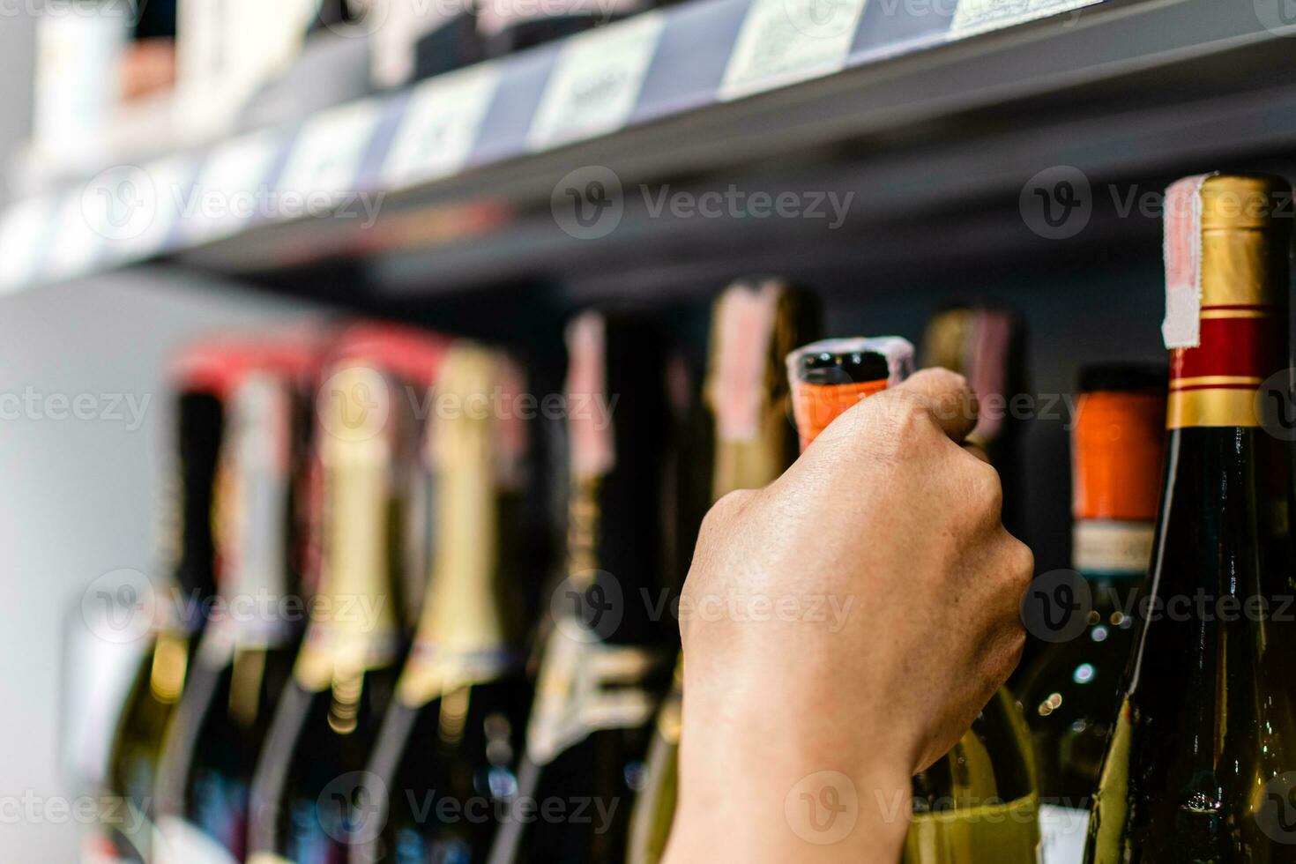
From the viewpoint of this photo, the price tag at (x=596, y=82) is 54.0 centimetres away.
Relative to the camera, the surface at (x=481, y=726) is deeper than the surface at (x=895, y=427) by 33.6 centimetres.
The surface at (x=895, y=427) and the surface at (x=481, y=726) sit about 37.9 centimetres from each other.
A straight line from the surface at (x=1251, y=735) to the price tag at (x=596, y=82) would be 26.4 centimetres long.
Measured from the camera, the surface at (x=1251, y=735) is 47.8 centimetres away.
The picture puts the surface at (x=802, y=656) at a depth of 38.5 centimetres.
